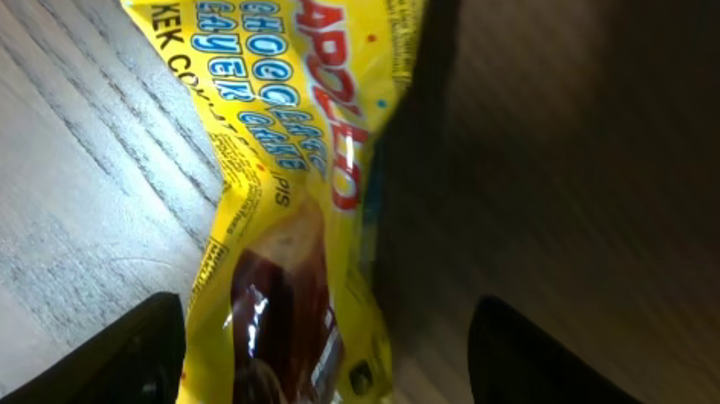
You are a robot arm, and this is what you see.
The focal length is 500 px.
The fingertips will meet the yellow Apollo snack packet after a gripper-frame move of 7 mm to the left, 57 mm up and 11 mm forward.
